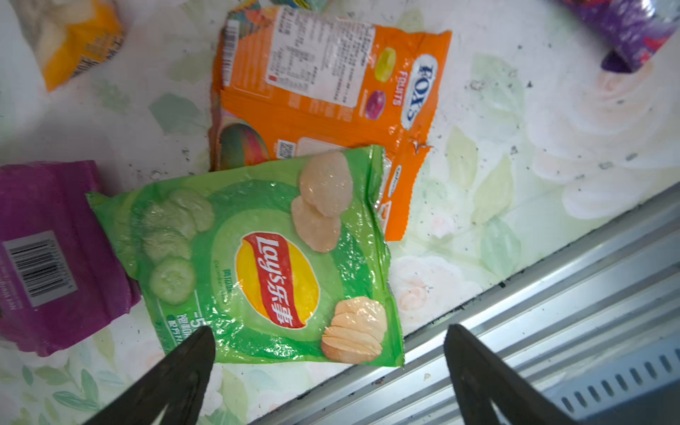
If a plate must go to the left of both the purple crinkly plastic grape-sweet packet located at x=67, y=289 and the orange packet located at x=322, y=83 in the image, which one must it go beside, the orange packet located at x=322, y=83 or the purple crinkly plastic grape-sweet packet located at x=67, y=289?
the purple crinkly plastic grape-sweet packet
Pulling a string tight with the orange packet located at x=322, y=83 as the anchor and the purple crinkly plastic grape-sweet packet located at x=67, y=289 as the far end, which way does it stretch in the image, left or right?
left
